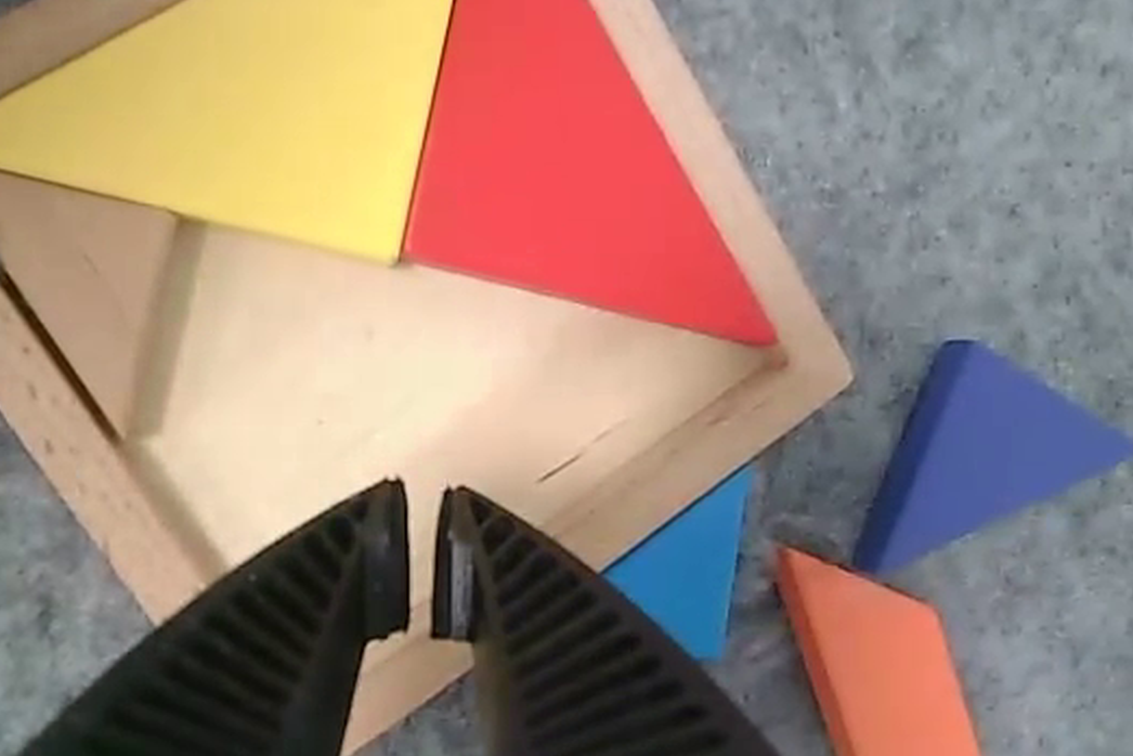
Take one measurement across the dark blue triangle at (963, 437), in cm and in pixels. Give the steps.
Actual size ≈ 3.2 cm
Endpoints: (929, 366), (1001, 517)
Size in pixels = √((1001 - 929)² + (517 - 366)²) = 167 px
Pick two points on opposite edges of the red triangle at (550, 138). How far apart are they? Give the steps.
Actual size ≈ 4.6 cm
Endpoints: (407, 218), (638, 89)
Size in pixels = √((638 - 407)² + (218 - 89)²) = 265 px
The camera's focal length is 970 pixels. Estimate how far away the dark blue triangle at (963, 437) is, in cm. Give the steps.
Depth = focal length × actual size / size in pixels = 970 × 3.2 / 167 = 18.6 cm
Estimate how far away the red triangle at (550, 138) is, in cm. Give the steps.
Depth = focal length × actual size / size in pixels = 970 × 4.6 / 265 = 16.8 cm
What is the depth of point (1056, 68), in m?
0.200
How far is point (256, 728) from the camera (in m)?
0.087
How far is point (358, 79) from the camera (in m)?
0.153
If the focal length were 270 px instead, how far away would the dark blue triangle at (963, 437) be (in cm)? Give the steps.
Depth = focal length × actual size / size in pixels = 270 × 3.2 / 167 = 5.2 cm
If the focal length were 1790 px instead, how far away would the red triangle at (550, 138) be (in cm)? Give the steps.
Depth = focal length × actual size / size in pixels = 1790 × 4.6 / 265 = 31.1 cm
